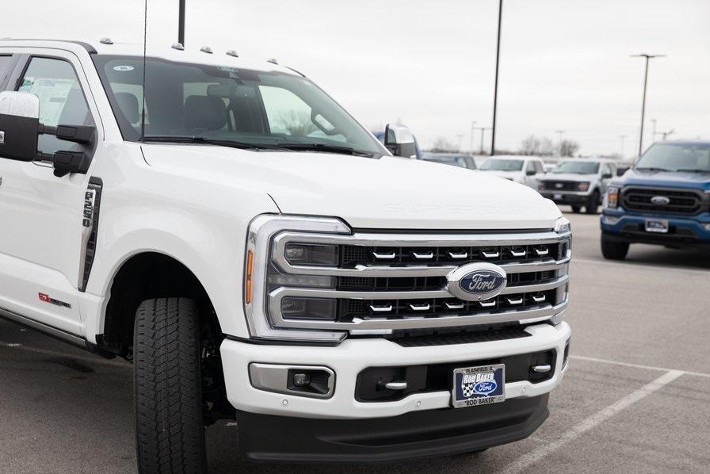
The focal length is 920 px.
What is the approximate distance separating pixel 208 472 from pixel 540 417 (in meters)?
1.55

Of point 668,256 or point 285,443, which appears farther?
point 668,256

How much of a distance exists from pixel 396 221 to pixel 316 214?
1.04 feet

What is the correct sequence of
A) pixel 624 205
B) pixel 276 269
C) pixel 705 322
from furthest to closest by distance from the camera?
pixel 624 205
pixel 705 322
pixel 276 269

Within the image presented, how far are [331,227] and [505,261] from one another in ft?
2.87

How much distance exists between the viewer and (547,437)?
5.03 m

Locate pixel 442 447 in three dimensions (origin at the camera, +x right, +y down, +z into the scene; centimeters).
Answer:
(35, 85, 370)

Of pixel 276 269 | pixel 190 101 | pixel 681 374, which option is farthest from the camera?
pixel 681 374

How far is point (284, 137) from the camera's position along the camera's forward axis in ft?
16.1

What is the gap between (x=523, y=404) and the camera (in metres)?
4.01

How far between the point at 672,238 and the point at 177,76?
10.2 meters

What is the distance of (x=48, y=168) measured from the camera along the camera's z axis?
461cm

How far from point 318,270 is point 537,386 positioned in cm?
120

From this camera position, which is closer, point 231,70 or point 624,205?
point 231,70

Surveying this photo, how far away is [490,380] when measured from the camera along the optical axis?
3.76 metres

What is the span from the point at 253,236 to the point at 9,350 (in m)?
3.84

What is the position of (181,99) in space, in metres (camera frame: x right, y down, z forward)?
(-0.91, -0.72, 4.80)

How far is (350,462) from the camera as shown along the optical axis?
354cm

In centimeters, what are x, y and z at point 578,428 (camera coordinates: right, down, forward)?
(127, 109, 522)

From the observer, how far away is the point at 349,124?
5.53 metres

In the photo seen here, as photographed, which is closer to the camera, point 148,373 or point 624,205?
point 148,373

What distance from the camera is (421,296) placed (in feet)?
11.8

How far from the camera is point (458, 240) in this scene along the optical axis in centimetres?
368
